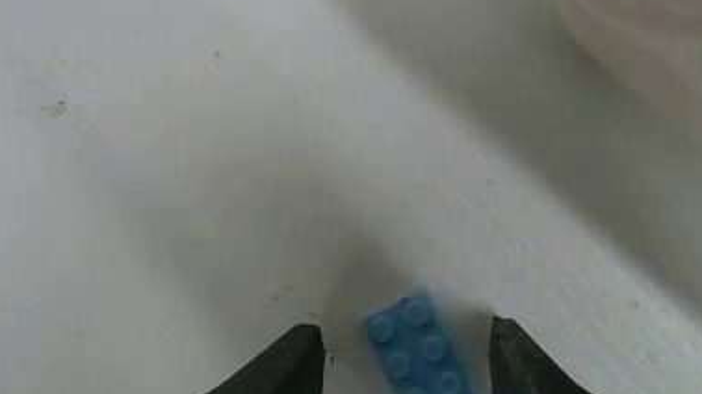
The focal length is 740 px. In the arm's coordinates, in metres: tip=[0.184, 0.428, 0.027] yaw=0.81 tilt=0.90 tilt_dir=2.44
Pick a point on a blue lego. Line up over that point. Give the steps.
Blue lego: at (429, 381)
Spot straight below the gripper: (406, 336)
Offset right in the image ≈ 0.005 m
Offset up in the image ≈ -0.009 m
Image right, in the arm's axes = (cos(yaw), sin(yaw)) = (cos(0.81), sin(0.81)) = (0.689, 0.724)
Image up, in the arm's axes = (-sin(yaw), cos(yaw)) = (-0.724, 0.689)
Move = offset right × image right + offset up × image up = 0.005 × (0.689, 0.724) + (-0.009) × (-0.724, 0.689) = (0.010, -0.003) m
Goal = tip + move = (0.184, 0.428) + (0.010, -0.003) = (0.194, 0.425) m
Distance to move = √(0.010² + (-0.003)²) = 0.010 m
Lined up before the move (within 0.02 m)? 0.010 < 0.02, so yes
